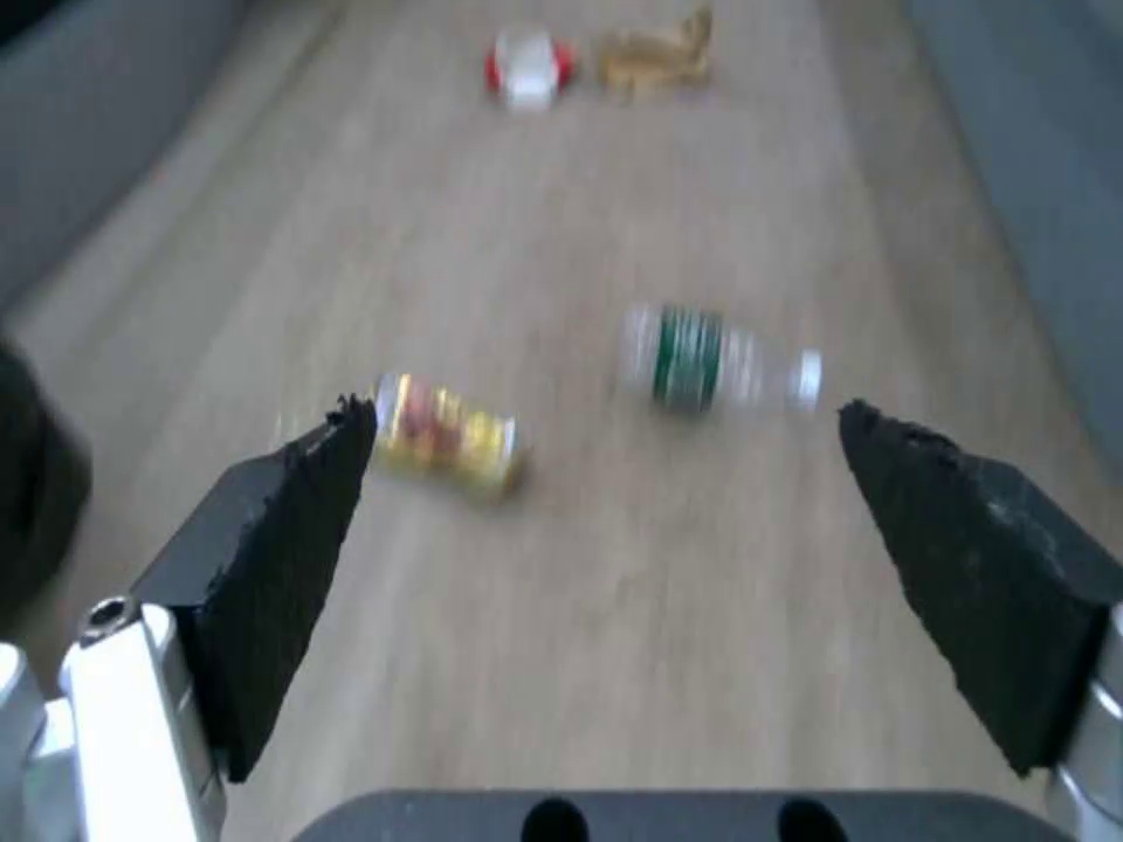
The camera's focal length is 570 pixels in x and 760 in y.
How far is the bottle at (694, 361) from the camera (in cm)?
50.0
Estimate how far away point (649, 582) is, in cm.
44.7
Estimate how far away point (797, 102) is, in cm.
79.3
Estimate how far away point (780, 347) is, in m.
0.559
